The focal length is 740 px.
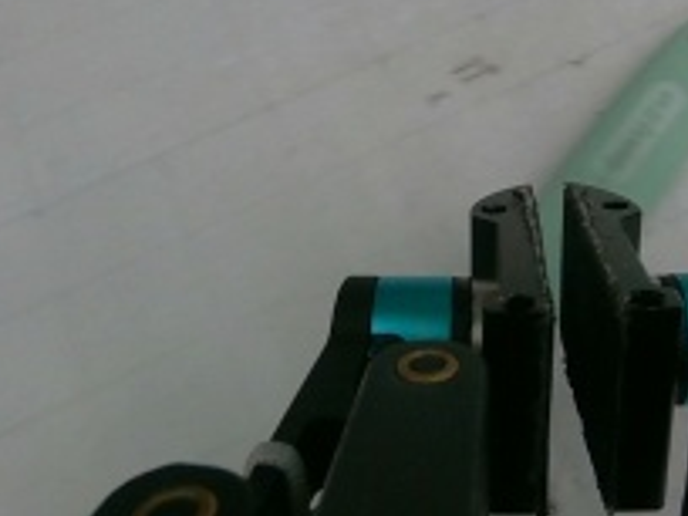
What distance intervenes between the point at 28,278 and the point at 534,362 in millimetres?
108

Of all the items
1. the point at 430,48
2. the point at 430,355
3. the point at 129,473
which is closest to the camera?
the point at 430,355

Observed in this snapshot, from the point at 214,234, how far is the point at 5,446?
0.159 feet

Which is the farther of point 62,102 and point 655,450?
point 62,102

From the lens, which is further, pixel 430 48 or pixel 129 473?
pixel 430 48

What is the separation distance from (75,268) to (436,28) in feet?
0.28

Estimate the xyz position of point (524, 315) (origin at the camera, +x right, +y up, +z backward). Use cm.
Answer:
(1.7, -0.5, -6.7)

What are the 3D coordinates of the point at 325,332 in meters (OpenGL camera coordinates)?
(-0.003, -0.013, -0.130)

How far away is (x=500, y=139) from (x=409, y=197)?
21 millimetres

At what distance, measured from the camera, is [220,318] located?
13.5 cm

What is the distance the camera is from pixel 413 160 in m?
0.14

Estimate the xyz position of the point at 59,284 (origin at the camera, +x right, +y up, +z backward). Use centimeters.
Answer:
(-5.1, -0.5, -14.4)

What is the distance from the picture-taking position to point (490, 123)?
0.14 metres

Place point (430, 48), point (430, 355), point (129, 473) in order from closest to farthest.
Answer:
point (430, 355) < point (129, 473) < point (430, 48)

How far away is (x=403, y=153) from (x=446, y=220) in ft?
0.06

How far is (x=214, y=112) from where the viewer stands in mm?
153

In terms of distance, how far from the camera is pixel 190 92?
156mm

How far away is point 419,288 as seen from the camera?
0.07m

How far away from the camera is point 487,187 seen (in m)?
0.14

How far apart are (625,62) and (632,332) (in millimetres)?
91

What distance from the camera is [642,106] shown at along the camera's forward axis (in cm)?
13.3

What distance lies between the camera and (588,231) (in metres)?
0.08

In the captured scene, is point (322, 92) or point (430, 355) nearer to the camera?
point (430, 355)
